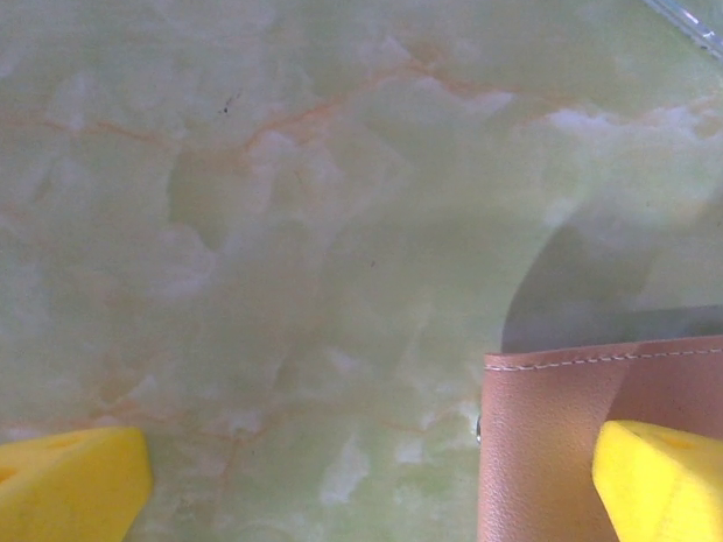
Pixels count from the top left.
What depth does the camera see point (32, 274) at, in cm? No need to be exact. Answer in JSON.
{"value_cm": 9}
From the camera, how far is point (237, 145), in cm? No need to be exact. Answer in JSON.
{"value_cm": 9}
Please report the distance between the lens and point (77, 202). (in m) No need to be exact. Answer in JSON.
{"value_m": 0.09}
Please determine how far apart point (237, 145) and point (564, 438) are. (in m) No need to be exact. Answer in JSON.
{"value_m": 0.09}
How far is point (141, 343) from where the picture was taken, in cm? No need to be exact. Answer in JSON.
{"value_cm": 9}
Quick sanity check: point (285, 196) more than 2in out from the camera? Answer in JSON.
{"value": true}
